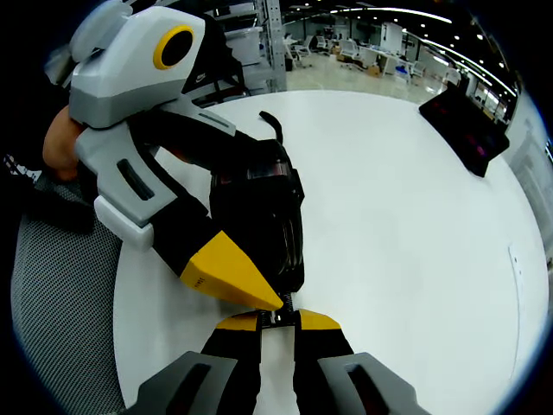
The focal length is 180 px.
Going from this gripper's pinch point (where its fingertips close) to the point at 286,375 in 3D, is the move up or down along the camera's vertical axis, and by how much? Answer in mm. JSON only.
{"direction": "down", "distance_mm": 55}

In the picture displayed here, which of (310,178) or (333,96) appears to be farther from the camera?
(333,96)

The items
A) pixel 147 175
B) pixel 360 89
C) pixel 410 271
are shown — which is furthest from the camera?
pixel 360 89

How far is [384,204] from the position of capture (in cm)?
16.7

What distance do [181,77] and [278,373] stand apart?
0.219 m

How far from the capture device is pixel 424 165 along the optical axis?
195 mm

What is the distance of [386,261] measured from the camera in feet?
0.455

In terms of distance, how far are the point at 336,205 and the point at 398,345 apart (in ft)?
0.472

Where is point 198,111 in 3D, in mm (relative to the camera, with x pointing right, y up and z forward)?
(-64, 86, 116)

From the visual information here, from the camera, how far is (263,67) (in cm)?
75.9

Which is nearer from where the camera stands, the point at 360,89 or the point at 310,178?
the point at 310,178

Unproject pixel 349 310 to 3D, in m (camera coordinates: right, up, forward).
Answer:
(0.055, -0.071, 0.123)

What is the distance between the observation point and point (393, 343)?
10.2 cm

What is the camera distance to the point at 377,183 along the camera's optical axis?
181 millimetres

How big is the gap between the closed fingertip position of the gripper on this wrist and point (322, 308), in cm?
3.0

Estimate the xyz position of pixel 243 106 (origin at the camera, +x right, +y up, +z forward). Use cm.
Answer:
(-7.3, 23.2, 31.8)

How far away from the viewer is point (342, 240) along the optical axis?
0.153 meters

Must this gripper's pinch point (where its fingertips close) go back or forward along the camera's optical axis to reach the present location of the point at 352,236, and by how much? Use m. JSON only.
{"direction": "forward", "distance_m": 0.028}

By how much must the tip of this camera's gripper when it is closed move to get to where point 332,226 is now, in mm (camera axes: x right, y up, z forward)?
(44, 56, 35)

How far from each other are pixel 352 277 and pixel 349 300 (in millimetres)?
19

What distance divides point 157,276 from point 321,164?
213mm

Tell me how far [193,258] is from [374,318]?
137 mm

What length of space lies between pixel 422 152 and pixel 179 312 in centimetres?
37.9

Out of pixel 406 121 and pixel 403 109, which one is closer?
pixel 406 121

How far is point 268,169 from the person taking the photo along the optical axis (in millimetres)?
94

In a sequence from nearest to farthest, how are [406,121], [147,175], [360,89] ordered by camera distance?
[147,175], [406,121], [360,89]

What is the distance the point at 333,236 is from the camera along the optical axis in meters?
0.155
